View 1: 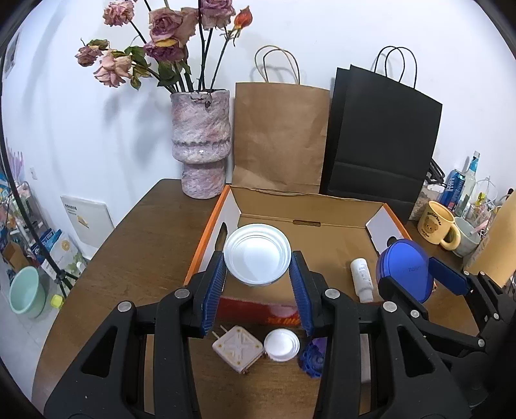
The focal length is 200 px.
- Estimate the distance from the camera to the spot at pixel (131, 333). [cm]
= 4.7
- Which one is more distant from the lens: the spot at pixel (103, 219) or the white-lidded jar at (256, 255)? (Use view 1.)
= spot at pixel (103, 219)
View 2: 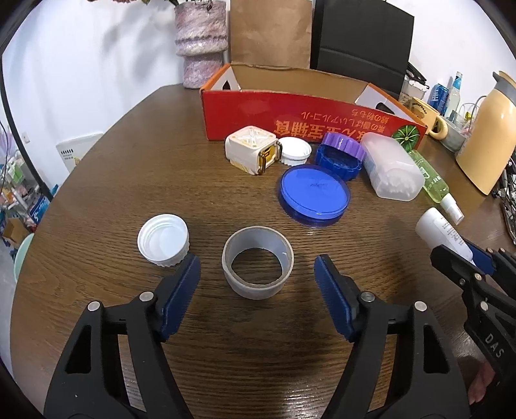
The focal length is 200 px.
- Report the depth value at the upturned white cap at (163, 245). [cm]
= 12.7
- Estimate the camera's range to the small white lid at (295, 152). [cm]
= 20.8
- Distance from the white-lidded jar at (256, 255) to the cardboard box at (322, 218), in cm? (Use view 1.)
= 29.9
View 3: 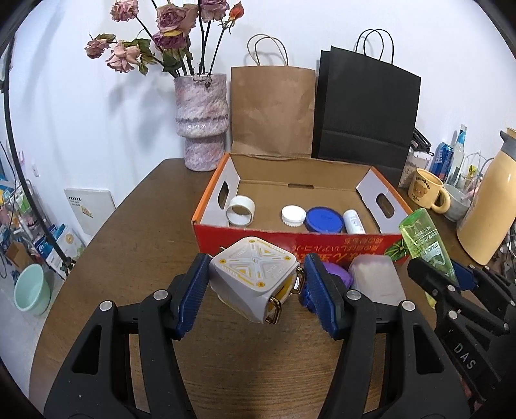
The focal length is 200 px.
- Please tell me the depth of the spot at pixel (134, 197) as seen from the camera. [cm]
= 38.0
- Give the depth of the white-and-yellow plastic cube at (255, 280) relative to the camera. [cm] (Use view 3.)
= 9.8
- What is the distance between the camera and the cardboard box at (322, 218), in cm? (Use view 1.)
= 38.4
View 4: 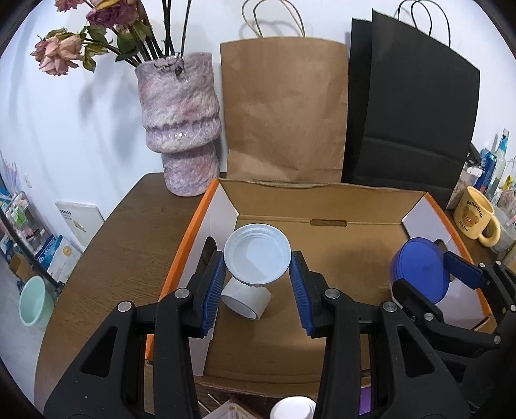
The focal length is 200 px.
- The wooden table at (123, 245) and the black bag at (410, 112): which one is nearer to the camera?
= black bag
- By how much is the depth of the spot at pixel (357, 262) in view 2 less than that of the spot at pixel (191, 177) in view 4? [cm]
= 17.6
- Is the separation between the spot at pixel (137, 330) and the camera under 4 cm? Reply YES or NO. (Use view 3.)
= NO.
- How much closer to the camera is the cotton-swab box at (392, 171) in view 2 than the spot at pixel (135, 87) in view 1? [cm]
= 10.2
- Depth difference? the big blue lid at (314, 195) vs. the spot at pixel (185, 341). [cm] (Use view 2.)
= 6.8
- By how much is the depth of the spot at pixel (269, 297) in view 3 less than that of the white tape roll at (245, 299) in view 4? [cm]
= 6.3
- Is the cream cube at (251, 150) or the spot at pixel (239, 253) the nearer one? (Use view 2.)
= spot at pixel (239, 253)
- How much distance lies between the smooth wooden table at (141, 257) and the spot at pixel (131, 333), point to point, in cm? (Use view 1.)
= 28.4
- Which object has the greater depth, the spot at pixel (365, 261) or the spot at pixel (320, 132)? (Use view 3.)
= spot at pixel (320, 132)
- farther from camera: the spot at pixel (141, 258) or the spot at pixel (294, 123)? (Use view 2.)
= spot at pixel (294, 123)
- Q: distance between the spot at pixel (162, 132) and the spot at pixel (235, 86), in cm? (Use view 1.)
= 24.0
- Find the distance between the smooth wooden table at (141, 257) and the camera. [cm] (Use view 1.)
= 28.4
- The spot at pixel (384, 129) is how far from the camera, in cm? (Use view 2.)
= 21.3
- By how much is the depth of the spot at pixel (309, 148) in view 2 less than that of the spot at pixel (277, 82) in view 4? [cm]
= 4.0
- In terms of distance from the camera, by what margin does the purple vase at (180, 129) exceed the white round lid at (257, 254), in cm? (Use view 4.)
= 14.2
